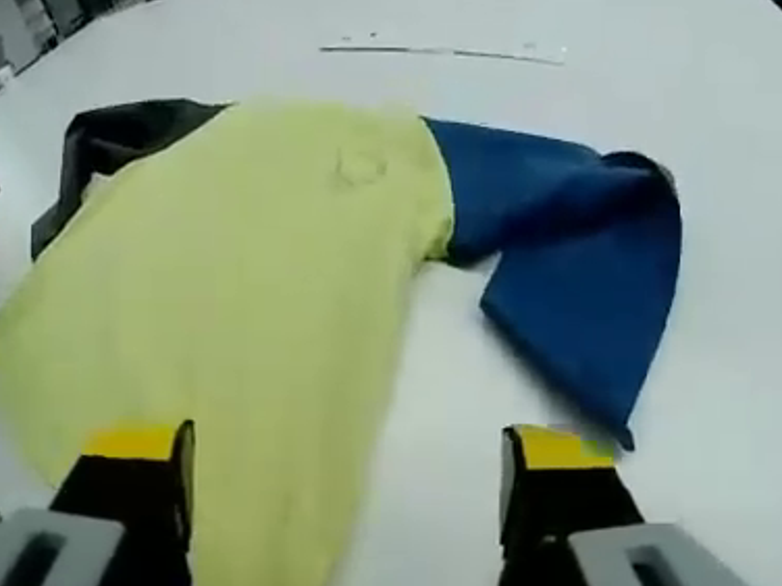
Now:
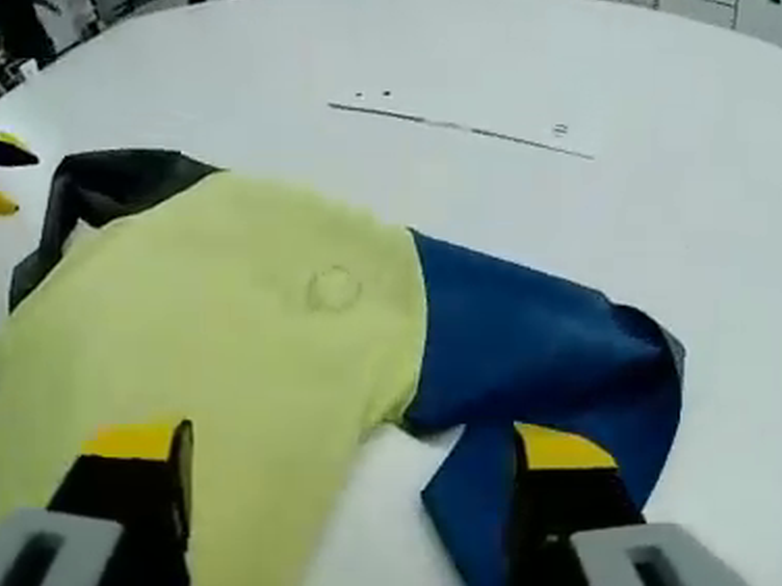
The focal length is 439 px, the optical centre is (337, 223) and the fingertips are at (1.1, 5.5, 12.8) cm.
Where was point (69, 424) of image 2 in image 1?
[109, 341]
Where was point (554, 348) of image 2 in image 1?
[563, 182]
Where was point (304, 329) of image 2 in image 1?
[337, 205]
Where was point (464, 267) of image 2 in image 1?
[474, 137]
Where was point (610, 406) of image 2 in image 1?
[622, 222]
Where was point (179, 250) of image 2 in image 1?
[204, 170]
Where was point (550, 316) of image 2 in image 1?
[554, 163]
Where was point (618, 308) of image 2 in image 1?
[611, 156]
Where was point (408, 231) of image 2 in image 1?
[420, 118]
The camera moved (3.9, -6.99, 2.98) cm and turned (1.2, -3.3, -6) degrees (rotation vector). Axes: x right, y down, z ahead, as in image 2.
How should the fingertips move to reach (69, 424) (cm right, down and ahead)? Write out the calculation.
Same point in image 1: (109, 341)
Lens distortion: too large to triangulate
Depth by eye ≈ 23.2 cm
Right of the camera ≈ -18.0 cm
Down from the camera ≈ 13.5 cm
From the fingertips = (right, down, depth) - fingertips = (-18.0, 13.5, 23.2) - (1.1, 5.5, 12.8) = (-19.1, 8.0, 10.4) cm
Would the fingertips close on that exact spot? no
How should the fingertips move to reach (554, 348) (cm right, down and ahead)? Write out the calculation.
Same point in image 1: (563, 182)
Lens distortion: too large to triangulate
Depth by eye ≈ 20.3 cm
Right of the camera ≈ 11.3 cm
Down from the camera ≈ 6.5 cm
From the fingertips = (right, down, depth) - fingertips = (11.3, 6.5, 20.3) - (1.1, 5.5, 12.8) = (10.2, 1.0, 7.5) cm
Would the fingertips close on that exact spot? no
